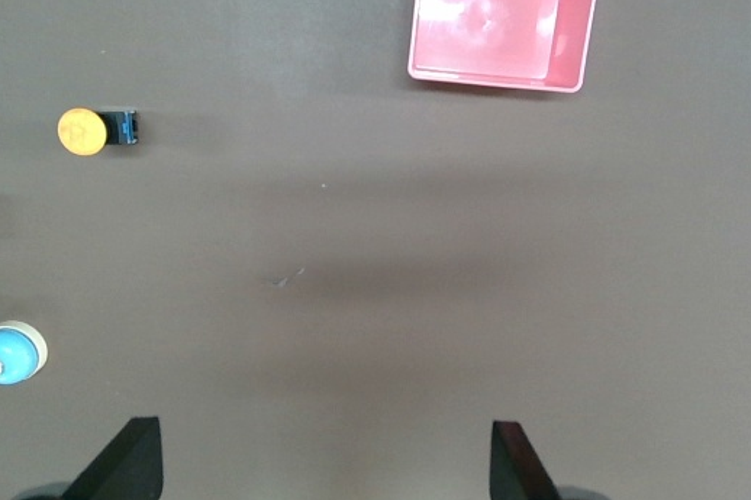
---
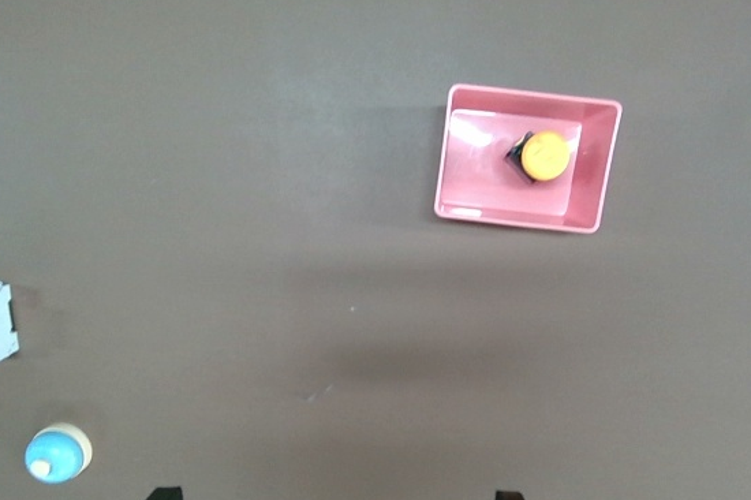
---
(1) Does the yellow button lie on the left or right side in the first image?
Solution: left
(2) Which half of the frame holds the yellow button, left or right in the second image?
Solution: right
